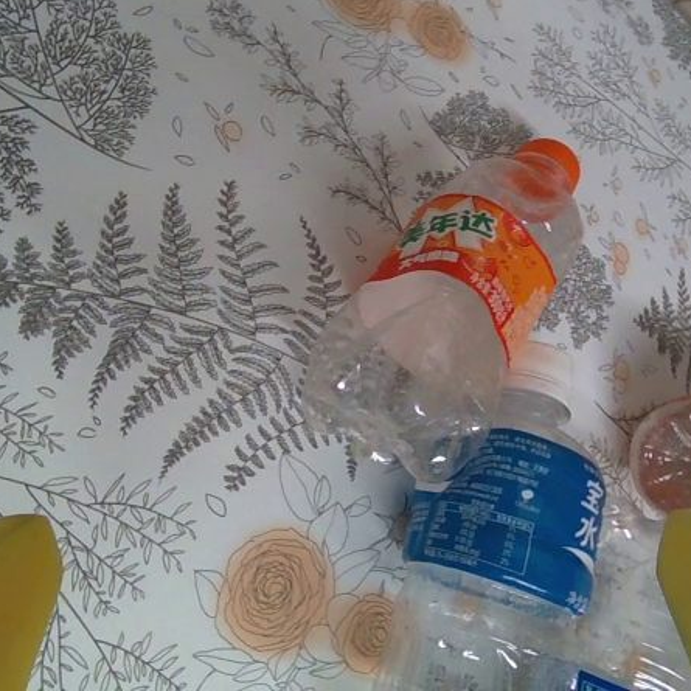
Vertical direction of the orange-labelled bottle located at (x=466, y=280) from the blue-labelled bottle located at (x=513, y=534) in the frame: up
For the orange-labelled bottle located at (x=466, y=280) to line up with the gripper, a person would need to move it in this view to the left.
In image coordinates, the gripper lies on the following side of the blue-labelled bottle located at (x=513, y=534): left.
